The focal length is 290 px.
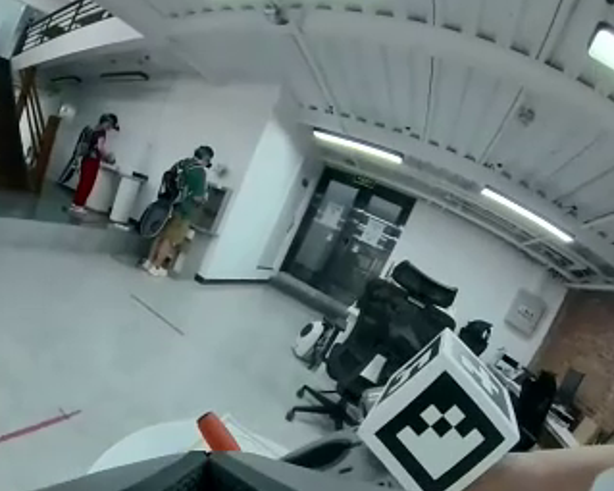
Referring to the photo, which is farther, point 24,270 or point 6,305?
point 24,270

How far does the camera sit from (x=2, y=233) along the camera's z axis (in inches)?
66.22

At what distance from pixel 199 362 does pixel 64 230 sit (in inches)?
81.78

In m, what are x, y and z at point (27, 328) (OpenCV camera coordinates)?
(-1.509, 0.400, 1.060)

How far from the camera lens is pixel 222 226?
3499 mm

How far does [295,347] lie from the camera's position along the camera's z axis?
280.3cm

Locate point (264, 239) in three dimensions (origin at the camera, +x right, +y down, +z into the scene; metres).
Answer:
(-0.646, -0.099, 4.617)

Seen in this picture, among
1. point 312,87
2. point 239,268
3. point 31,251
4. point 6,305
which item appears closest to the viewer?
point 6,305

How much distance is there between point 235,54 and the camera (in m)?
3.08

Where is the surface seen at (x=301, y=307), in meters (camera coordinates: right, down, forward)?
(-0.073, 1.043, 5.021)

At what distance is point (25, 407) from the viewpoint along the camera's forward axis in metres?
0.66

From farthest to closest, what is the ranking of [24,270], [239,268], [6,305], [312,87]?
[239,268] → [312,87] → [24,270] → [6,305]

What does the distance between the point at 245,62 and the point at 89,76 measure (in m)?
3.19

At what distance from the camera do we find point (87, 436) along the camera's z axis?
743 mm

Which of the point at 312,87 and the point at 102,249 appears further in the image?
the point at 312,87

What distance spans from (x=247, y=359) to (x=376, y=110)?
312.9cm

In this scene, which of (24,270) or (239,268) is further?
(239,268)

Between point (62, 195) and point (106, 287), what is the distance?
106.61 inches

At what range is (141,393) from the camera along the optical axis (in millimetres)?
1159

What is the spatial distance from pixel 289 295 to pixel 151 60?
442.3 cm

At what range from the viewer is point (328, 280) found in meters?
5.48

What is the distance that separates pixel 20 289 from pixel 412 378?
2.29m

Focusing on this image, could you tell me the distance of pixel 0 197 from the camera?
212.8cm
